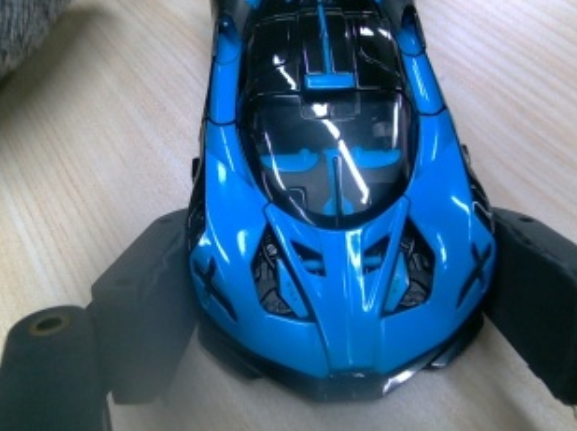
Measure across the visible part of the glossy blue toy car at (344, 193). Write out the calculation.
True size ≈ 5.8 cm
Edges: (195, 193), (482, 193)
Size in pixels = 482 − 195 = 287 px
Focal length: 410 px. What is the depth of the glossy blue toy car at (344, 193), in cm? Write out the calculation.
Depth = focal length × true size / size in pixels = 410 × 5.8 / 287 = 8.3 cm
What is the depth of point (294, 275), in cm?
7.5
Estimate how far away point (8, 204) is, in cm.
12.0
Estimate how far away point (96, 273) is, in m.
0.109
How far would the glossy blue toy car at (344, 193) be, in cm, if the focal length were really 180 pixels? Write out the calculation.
Depth = focal length × true size / size in pixels = 180 × 5.8 / 287 = 3.6 cm
